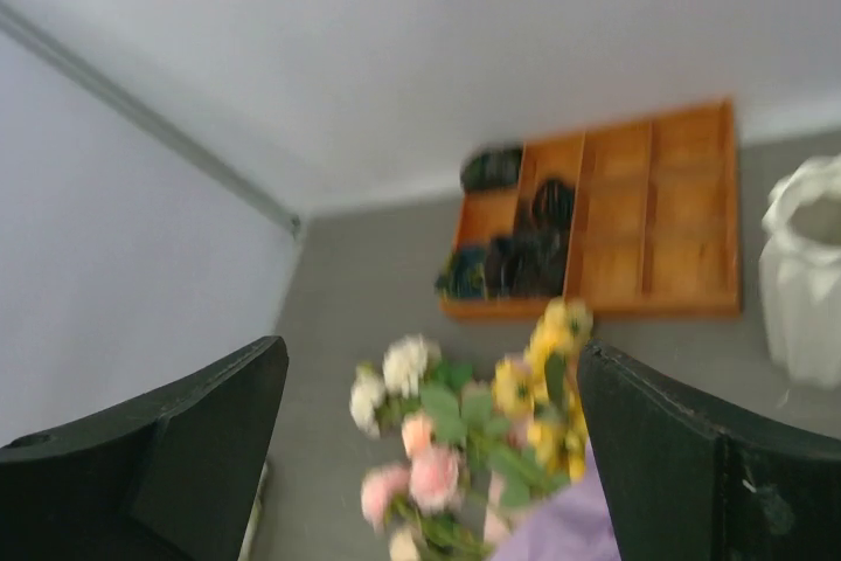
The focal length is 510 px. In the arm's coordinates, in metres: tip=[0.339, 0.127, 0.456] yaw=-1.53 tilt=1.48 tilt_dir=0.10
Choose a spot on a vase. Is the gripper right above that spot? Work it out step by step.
Vase: at (832, 292)
Going straight down, the gripper lands at: (679, 530)
Error right in the picture ≈ 0.148 m
Error up in the picture ≈ 0.102 m
Picture right, in the arm's axes = (cos(yaw), sin(yaw)) = (cos(-1.53), sin(-1.53)) = (0.041, -0.999)
Picture up, in the arm's axes = (-sin(yaw), cos(yaw)) = (0.999, 0.041)
Move = error right × picture right + error up × picture up = 0.148 × (0.041, -0.999) + 0.102 × (0.999, 0.041) = (0.108, -0.144) m
New position = tip + move = (0.339, 0.127) + (0.108, -0.144) = (0.447, -0.017) m
Distance to move = √(0.108² + (-0.144)²) = 0.180 m
Lined up (within 0.02 m)? 0.180 ≥ 0.02, so no
